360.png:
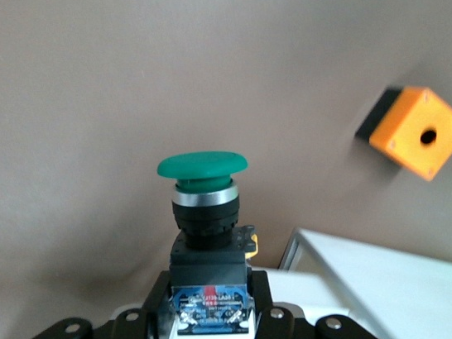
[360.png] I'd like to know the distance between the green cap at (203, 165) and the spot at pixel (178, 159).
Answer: about 1.9 cm
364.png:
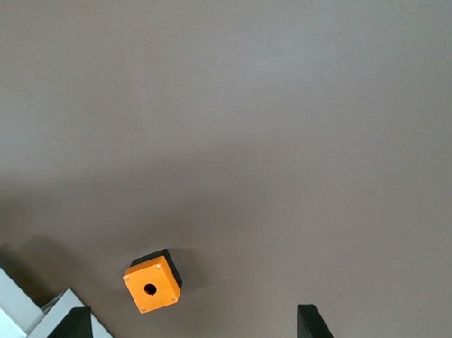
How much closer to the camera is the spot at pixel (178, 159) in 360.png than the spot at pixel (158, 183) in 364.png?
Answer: 46.2 cm
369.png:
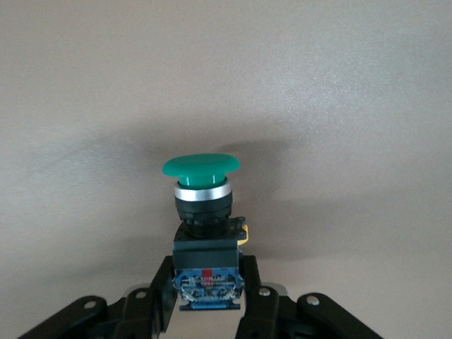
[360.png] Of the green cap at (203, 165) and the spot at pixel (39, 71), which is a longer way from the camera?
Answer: the spot at pixel (39, 71)
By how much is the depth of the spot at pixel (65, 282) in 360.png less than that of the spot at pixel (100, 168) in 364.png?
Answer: 22.4 cm
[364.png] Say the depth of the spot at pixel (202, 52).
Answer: about 56.3 cm
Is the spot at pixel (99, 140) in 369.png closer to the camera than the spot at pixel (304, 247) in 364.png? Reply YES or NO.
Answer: YES
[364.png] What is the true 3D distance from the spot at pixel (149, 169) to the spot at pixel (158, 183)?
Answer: about 3.1 cm
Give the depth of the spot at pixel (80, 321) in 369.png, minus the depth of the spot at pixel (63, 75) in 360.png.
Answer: -21.7 cm
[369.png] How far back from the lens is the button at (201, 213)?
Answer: about 13.6 cm
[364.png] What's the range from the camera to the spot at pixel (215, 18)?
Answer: about 55.3 cm
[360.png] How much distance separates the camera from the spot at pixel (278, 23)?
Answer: about 33.1 cm
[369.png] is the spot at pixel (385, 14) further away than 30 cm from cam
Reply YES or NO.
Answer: NO
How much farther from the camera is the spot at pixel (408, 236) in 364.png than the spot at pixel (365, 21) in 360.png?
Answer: 27.0 cm
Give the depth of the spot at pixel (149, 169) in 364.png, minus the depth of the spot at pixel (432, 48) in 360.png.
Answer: 23.9 cm
